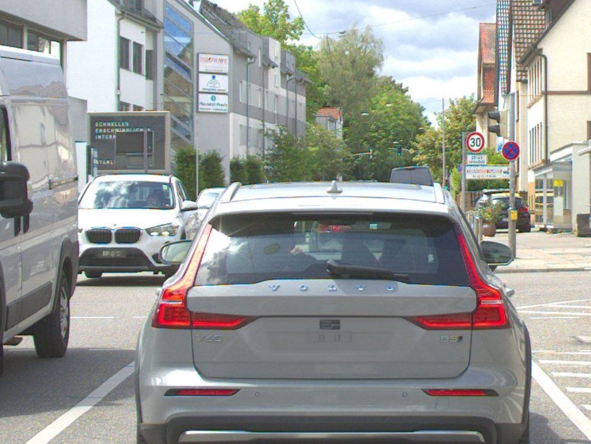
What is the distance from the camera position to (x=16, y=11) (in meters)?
64.3

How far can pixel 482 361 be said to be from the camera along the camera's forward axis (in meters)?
8.69

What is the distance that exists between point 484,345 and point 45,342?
25.0 feet

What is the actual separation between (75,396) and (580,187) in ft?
206

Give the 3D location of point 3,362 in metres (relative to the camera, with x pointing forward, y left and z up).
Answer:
(13.58, 1.93, -0.92)

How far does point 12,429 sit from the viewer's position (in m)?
12.2

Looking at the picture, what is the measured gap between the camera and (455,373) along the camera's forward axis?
8655 mm

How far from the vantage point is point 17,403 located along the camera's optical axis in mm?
13681

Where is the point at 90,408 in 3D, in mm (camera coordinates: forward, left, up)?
(13466, 1348, -1216)

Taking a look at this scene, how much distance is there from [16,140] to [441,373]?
632cm

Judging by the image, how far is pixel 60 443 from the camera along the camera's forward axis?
11628 mm

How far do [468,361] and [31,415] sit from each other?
4.99 metres

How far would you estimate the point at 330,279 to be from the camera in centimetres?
1091

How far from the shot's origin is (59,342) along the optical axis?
56.4 feet

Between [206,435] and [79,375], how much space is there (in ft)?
23.1

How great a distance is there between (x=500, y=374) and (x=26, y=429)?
4.34 m

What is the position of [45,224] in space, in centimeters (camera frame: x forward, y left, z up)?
(1494, 182, -2)

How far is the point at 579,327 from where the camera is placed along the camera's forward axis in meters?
20.4
